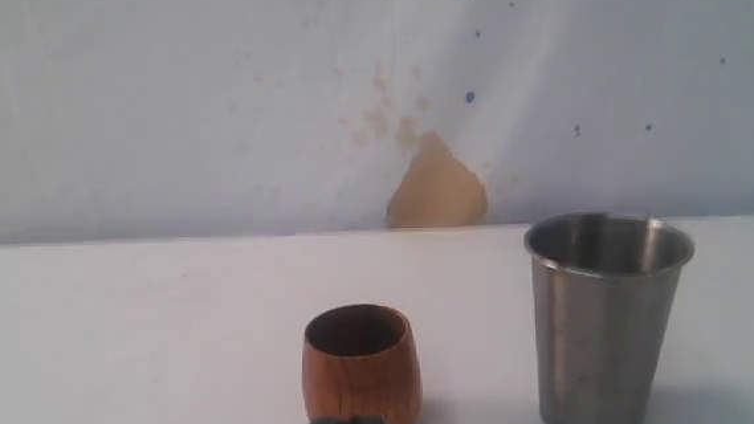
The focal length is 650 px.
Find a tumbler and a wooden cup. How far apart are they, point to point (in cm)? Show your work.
Tumbler: at (602, 329), depth ≈ 35.2 cm
Wooden cup: at (363, 366), depth ≈ 38.2 cm
Offset in the image plane ≈ 12.9 cm
Depth offset = 38.2 − 35.2 = 3.0 cm
Total distance = √(offset in the image plane² + depth offset²) = √(12.9² + 3.0²) = 13.2 cm
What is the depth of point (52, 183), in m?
0.819
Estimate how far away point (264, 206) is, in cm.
80.2
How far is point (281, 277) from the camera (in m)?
0.678
